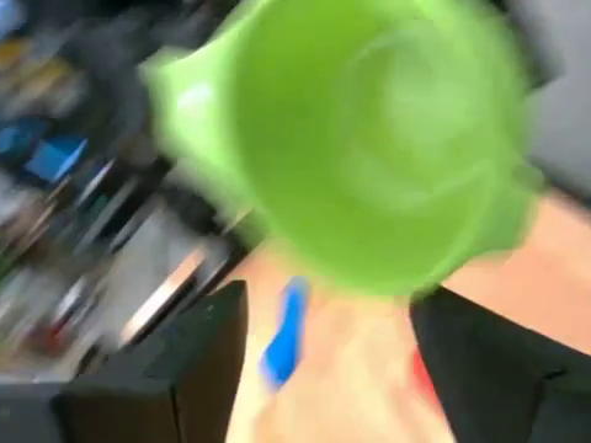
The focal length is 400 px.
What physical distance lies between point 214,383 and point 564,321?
319 mm

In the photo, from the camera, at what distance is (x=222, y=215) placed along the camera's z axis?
0.690m

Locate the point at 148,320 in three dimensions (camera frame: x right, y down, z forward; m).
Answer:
(-0.304, 0.205, 0.821)

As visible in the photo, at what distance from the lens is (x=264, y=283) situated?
2.055 feet

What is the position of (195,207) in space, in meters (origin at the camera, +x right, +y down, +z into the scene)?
(-0.163, -0.023, 0.649)

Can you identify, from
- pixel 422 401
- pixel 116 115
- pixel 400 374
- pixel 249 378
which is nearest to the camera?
pixel 116 115

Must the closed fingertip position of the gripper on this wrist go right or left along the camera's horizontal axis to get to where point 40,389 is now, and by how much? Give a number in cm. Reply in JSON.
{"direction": "left", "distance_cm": 3.4}

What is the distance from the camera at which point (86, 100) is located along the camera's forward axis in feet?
0.661

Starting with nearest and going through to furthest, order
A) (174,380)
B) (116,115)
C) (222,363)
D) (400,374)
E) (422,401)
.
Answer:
(174,380), (222,363), (116,115), (422,401), (400,374)

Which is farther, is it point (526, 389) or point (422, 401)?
point (422, 401)

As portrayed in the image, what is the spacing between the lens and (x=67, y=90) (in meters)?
0.204

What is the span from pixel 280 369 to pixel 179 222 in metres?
0.299

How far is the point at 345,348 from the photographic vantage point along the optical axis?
44.0cm

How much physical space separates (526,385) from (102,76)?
0.209m

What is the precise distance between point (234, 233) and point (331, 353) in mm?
323

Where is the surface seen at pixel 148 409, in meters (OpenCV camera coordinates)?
(-0.019, 0.024, 0.051)

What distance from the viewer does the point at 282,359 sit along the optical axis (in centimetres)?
47.9

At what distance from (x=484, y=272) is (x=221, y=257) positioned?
0.479 metres

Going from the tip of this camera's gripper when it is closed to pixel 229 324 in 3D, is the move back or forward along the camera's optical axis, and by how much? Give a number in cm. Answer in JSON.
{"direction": "back", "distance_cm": 2.6}

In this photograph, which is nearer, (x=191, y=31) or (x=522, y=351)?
(x=522, y=351)

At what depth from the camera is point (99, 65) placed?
0.192 metres

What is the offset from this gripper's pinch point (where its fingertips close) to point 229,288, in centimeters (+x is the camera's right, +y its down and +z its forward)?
(-2.6, -0.5, -1.7)

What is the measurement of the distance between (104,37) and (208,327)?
0.174 metres

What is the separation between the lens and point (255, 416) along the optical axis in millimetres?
483

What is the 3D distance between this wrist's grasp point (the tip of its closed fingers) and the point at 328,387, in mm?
358

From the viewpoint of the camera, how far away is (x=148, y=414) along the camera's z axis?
5.1cm

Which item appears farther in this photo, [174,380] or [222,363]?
[222,363]
